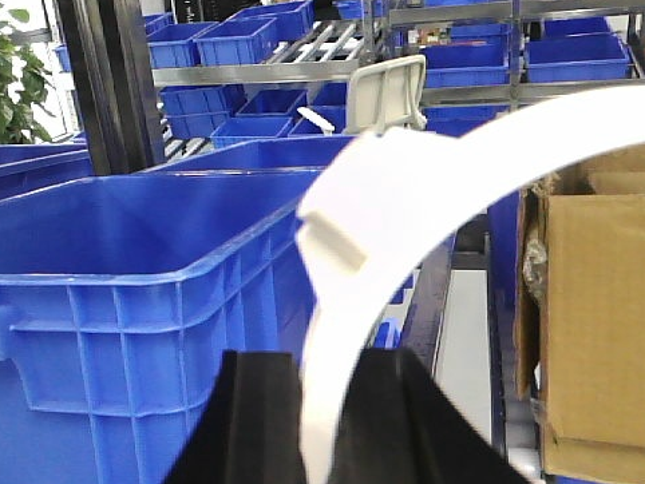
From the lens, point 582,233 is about 39.8 cm away.
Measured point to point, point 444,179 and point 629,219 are 33.4 cm apart.
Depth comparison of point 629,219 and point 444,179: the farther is point 629,219.
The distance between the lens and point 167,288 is 34.3 cm.
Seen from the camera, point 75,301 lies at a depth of 35.0 cm.
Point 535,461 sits 46.9 cm from the camera.
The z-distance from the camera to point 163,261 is 79.9 cm.
